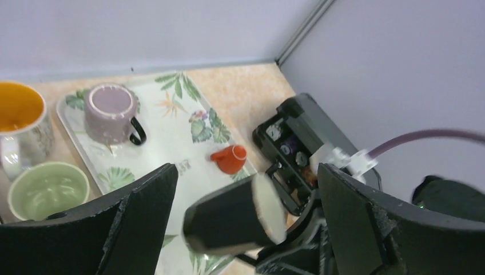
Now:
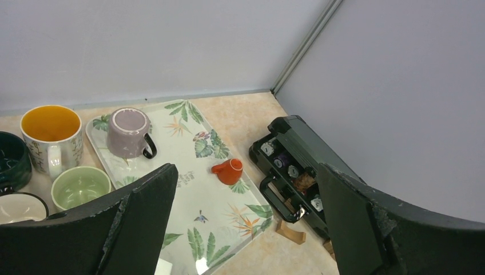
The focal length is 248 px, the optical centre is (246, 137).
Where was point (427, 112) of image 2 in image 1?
[457, 98]
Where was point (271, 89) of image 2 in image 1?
[276, 59]
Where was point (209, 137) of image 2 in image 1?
[207, 117]
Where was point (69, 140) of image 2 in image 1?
[30, 129]
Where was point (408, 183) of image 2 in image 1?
[422, 174]
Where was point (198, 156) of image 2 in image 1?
[195, 140]
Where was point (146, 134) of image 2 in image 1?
[133, 118]
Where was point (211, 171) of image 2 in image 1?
[210, 158]
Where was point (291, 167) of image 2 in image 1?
[299, 154]
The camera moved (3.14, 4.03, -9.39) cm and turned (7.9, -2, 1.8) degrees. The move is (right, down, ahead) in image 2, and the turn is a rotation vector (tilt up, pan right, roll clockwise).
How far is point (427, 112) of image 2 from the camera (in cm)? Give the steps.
Match in image 1: (457, 98)
Lens distortion: small
Without the rotation = (457, 98) rotated by (-7.9, 2, -1.8) degrees = (468, 125)
Disparity in x = 468 − 427 = 41 px
Pixels from centre = 468 − 246 = 222 px
Depth = (focal length × move right − pixels from centre × move ahead) / disparity = (248 × 3.14 − 222 × (-9.39)) / 41 = (778.72 − (-2084.58)) / 41 = 2863.3 / 41 = 69.8 cm
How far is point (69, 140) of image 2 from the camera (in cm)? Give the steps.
Match in image 1: (30, 129)
Lens distortion: small
Without the rotation = (30, 129) rotated by (-7.9, 2, -1.8) degrees = (44, 170)
Disparity in y = 170 − 140 = 30 px
Pixels from centre = 170 − 137 = 33 px
Depth = (focal length × move down − pixels from centre × move ahead) / disparity = (248 × 4.03 − 33 × (-9.39)) / 30 = (999.44 − (-309.87)) / 30 = 1309.31 / 30 = 43.6 cm
